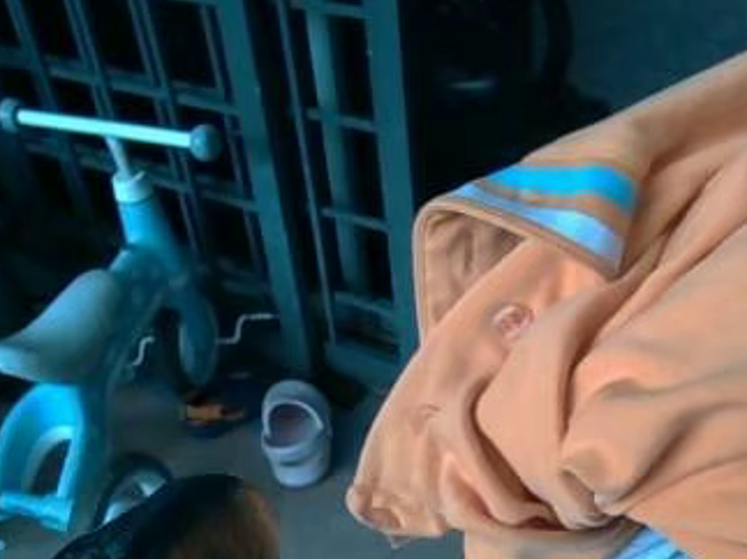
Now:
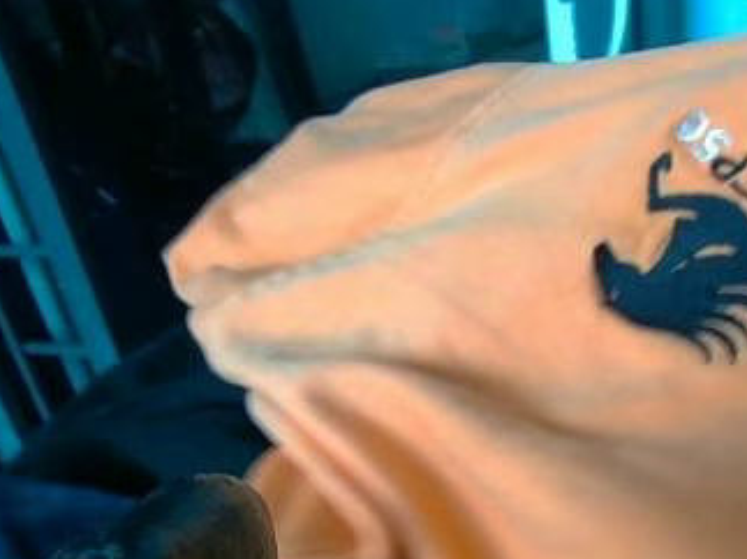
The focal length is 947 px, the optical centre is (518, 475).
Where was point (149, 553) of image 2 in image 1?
on the gripper
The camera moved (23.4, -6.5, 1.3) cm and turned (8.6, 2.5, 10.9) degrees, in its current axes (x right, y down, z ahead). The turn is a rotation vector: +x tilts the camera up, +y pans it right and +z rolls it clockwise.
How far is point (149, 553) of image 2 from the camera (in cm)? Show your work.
Match in image 1: it moves with the camera, so can't triangulate
Estimated depth ~ 7.6 cm
